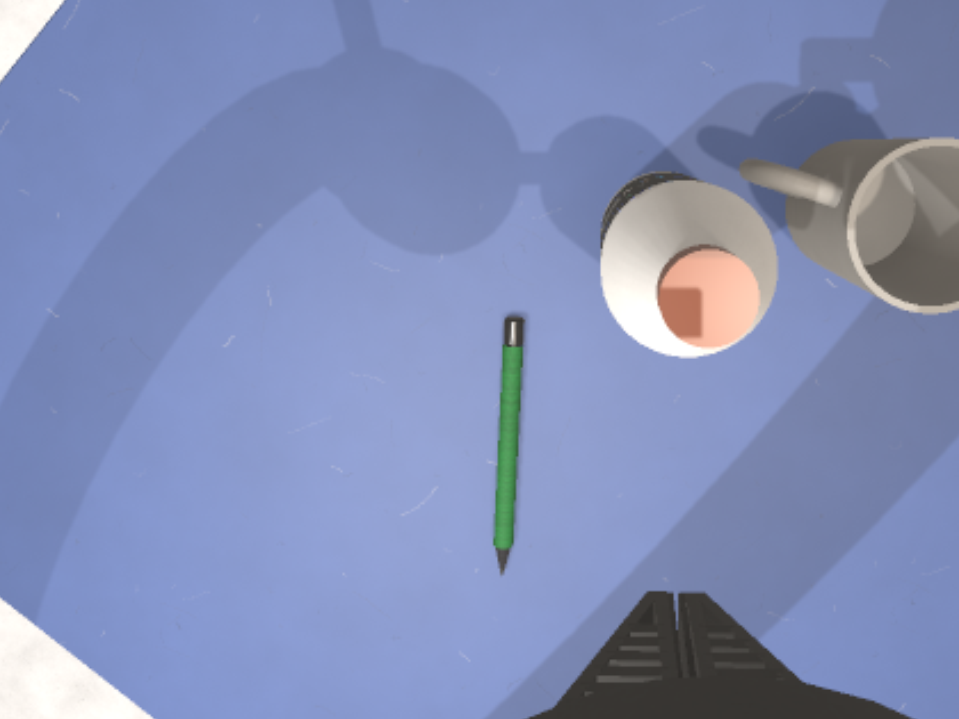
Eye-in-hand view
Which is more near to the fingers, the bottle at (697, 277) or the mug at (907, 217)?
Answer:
the bottle
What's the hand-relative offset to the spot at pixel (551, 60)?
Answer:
left 4.5 centimeters, up 12.5 centimeters, forward 29.9 centimeters
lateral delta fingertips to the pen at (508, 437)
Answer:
left 6.9 centimeters
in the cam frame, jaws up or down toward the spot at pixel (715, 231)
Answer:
up
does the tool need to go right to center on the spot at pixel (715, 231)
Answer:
yes
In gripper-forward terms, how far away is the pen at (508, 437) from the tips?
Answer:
28.7 centimeters
